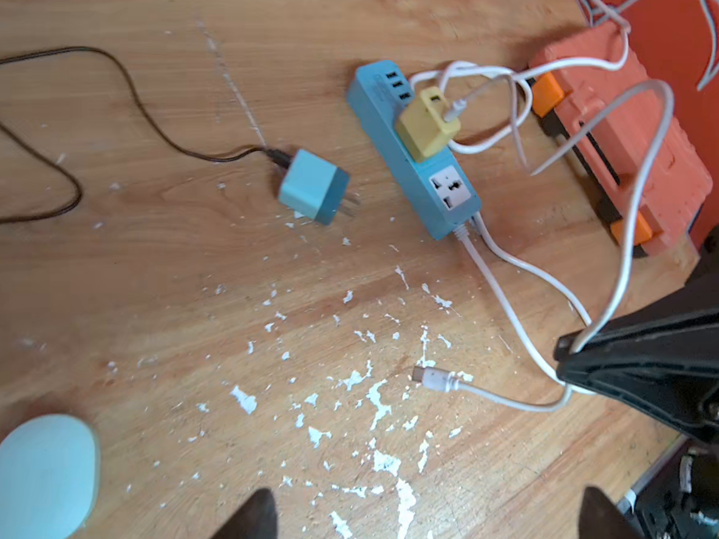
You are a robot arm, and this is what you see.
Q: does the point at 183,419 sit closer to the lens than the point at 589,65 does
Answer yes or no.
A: Yes
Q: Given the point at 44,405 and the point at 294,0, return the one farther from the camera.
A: point at 294,0
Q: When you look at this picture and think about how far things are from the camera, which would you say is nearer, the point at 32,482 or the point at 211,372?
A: point at 32,482
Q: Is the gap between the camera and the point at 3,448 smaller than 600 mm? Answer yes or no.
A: Yes
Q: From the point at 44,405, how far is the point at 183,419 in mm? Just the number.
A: 69
